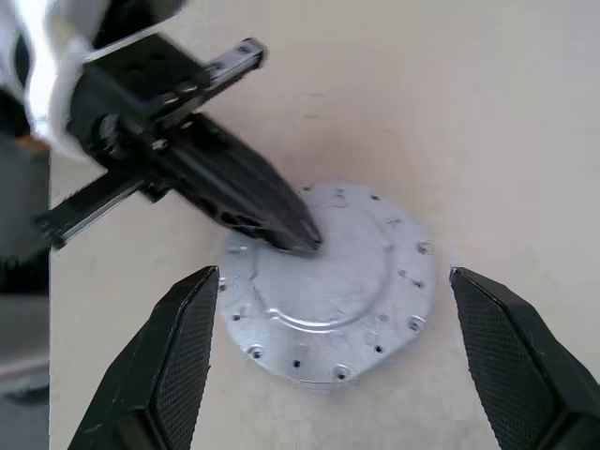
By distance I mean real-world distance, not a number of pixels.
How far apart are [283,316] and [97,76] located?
10.8 centimetres

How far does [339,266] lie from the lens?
15.5 centimetres

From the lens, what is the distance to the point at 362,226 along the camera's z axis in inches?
6.46

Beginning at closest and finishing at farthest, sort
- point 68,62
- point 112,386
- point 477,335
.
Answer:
point 112,386, point 477,335, point 68,62

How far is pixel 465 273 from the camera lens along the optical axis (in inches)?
3.84

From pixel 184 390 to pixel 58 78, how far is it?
111 millimetres

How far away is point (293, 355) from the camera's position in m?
0.14

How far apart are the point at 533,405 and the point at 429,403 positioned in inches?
3.95

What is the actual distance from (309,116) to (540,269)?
0.16m

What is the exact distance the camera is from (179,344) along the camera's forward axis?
2.78 inches

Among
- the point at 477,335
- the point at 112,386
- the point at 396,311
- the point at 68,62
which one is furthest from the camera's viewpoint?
the point at 396,311

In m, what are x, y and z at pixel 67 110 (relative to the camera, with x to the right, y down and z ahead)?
(-0.082, -0.040, 0.130)

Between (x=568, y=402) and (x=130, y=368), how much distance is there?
2.90 inches

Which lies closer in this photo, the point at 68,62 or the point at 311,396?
the point at 68,62

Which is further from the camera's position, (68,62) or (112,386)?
(68,62)

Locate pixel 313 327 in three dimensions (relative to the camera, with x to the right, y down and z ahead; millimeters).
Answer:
(6, 42, 145)

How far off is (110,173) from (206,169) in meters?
0.04

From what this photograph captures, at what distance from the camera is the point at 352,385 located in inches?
6.33

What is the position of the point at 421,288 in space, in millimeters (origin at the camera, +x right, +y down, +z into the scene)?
(51, 27, 150)

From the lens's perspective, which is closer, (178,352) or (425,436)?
(178,352)

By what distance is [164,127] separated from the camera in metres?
0.13

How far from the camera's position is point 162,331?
0.234ft

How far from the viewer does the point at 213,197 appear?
132mm
